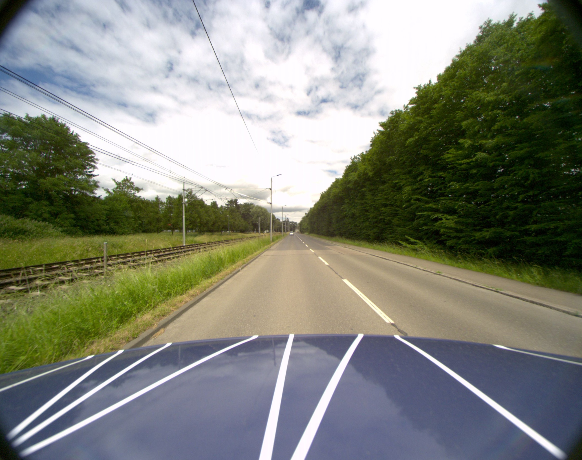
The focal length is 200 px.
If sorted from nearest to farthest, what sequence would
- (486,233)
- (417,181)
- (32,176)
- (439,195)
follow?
(486,233)
(439,195)
(417,181)
(32,176)

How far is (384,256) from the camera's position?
1308 centimetres

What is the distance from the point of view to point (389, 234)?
20.0m

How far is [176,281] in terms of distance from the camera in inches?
206

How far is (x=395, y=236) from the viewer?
19.0 m

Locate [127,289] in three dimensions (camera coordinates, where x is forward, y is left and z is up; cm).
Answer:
(420, 339, -118)

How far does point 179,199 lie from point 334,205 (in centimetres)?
3168

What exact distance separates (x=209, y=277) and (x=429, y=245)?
44.8 feet

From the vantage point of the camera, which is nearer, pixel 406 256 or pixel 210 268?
pixel 210 268

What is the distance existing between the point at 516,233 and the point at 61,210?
43.9 meters

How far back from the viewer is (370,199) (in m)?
23.2

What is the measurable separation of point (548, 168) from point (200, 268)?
50.5 feet

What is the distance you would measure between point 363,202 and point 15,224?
35.6m

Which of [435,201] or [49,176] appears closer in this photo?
[435,201]

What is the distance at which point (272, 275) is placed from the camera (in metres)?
7.88

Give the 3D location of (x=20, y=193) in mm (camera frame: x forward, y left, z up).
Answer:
(24597, 32710, 4671)

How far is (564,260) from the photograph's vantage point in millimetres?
8281

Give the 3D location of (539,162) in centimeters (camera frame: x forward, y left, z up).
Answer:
(891, -1077, 304)

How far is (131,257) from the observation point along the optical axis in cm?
1334

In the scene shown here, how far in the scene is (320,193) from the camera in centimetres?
4951

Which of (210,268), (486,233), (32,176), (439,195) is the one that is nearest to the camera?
(210,268)

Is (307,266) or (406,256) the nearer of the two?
(307,266)

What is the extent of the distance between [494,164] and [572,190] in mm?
2481
